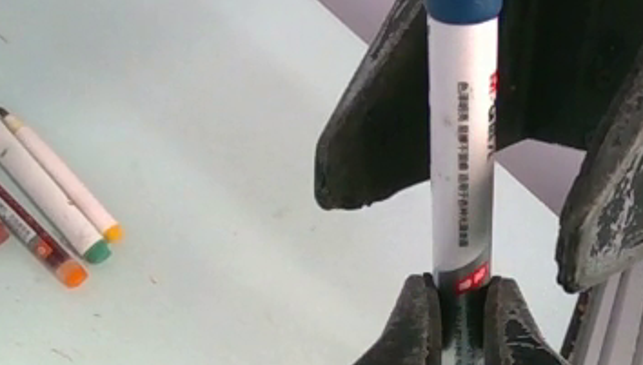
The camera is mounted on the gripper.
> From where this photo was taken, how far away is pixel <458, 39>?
4.1 inches
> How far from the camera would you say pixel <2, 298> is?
14.5 inches
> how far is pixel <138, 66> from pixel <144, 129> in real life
2.0 inches
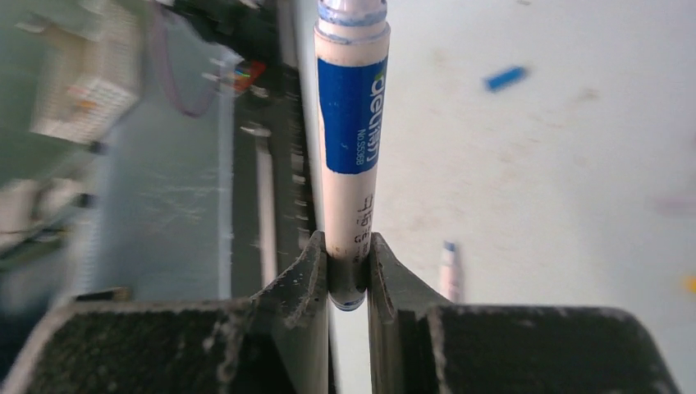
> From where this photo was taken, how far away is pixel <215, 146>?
20.7 inches
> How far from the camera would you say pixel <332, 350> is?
13.1 inches
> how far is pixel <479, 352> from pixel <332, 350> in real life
13.0 inches
